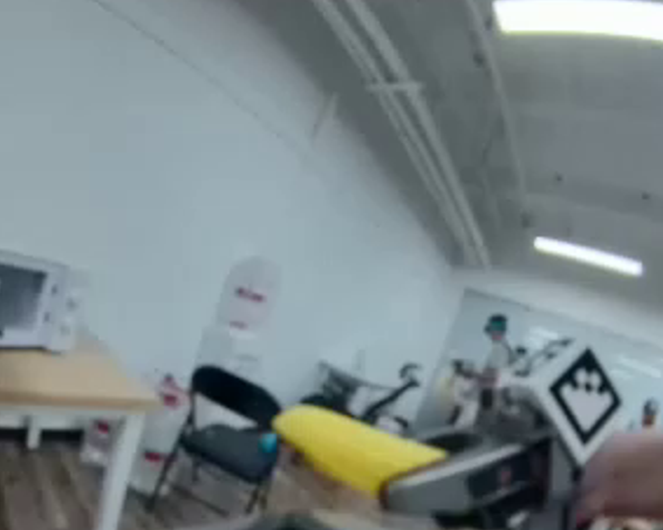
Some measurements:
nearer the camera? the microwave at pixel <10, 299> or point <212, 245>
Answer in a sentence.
In the depth comparison of the microwave at pixel <10, 299> and point <212, 245>, the closer one is the microwave at pixel <10, 299>.
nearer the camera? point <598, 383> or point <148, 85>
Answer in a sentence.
In the depth comparison of point <598, 383> and point <148, 85>, the closer one is point <598, 383>.
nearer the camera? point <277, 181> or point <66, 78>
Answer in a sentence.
In the depth comparison of point <277, 181> and point <66, 78>, the closer one is point <66, 78>.
